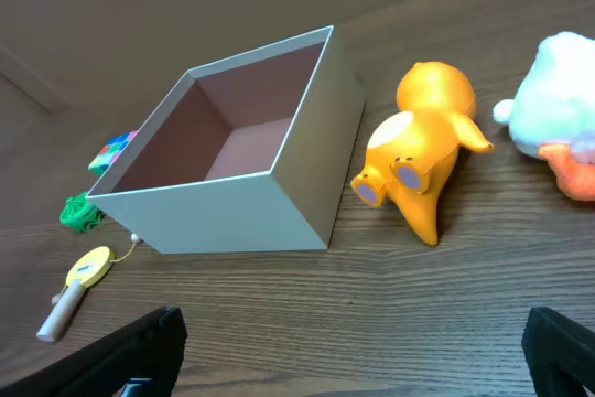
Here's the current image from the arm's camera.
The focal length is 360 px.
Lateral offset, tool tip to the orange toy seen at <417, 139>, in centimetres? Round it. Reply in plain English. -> Close to 4 centimeters right.
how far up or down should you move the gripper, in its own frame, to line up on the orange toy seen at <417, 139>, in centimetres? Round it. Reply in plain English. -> Around 1 centimeter up, I think.
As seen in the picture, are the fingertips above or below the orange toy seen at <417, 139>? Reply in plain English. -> The fingertips appear below the orange toy seen at <417, 139> in the picture.
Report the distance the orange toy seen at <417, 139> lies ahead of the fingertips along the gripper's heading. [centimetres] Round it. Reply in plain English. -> 15 centimeters along the approach axis.
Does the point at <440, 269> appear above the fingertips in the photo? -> Yes.
